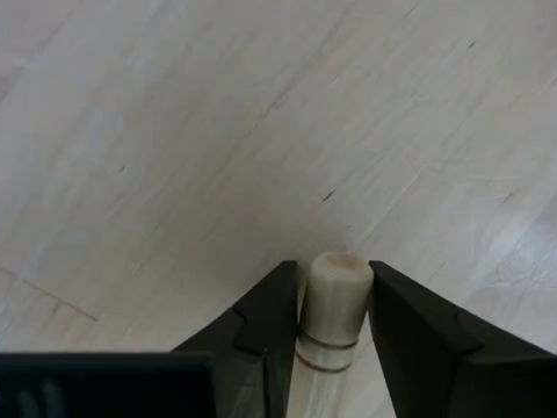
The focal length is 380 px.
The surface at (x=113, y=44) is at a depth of 8.8 centimetres.
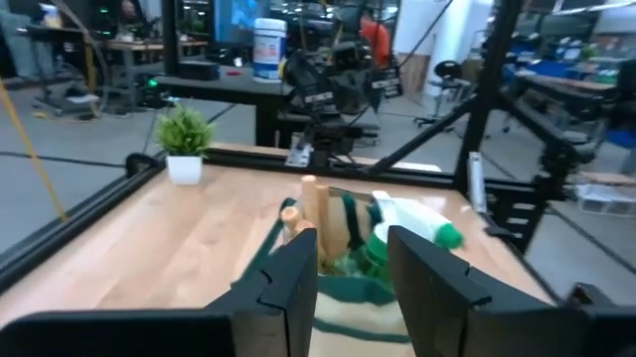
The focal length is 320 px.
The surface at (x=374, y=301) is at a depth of 25.0 centimetres.
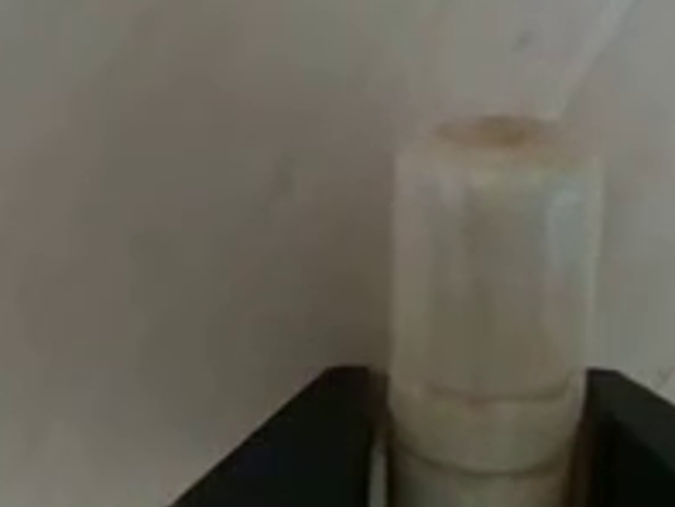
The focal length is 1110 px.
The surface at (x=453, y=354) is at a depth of 8.8 centimetres.
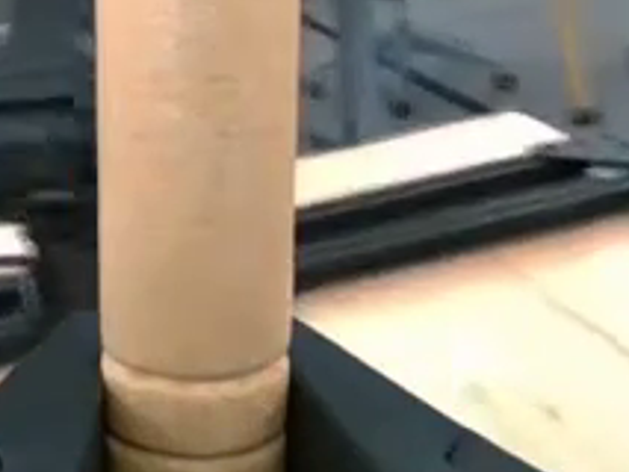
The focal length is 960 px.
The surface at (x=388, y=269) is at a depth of 59.6 centimetres.
